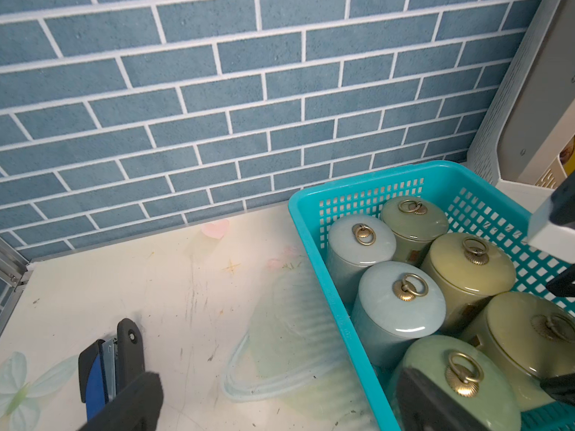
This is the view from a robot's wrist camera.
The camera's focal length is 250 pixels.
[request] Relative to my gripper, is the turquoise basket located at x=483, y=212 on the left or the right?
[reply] Confirmed: right.
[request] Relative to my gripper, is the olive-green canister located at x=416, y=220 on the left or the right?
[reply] Confirmed: right.
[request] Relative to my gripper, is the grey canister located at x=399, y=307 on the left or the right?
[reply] Confirmed: right.
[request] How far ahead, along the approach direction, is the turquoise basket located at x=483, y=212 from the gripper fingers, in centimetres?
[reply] Still 22.9 centimetres.
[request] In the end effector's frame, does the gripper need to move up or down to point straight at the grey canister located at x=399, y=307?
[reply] It's down.
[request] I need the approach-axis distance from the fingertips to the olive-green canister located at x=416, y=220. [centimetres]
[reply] Approx. 21.9 centimetres.
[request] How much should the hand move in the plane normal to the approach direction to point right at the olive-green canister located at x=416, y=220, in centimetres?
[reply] It's 17.1 centimetres right and 3.9 centimetres down.
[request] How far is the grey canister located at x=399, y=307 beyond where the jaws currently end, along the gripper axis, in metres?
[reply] 0.115 metres.
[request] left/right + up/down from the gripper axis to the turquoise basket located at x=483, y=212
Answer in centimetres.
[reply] Move 25.9 centimetres right and 3.3 centimetres down.
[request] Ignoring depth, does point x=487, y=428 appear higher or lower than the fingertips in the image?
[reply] In the image, point x=487, y=428 appears lower than the fingertips.
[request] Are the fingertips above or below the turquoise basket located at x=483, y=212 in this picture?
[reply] In the picture, the fingertips are below the turquoise basket located at x=483, y=212.
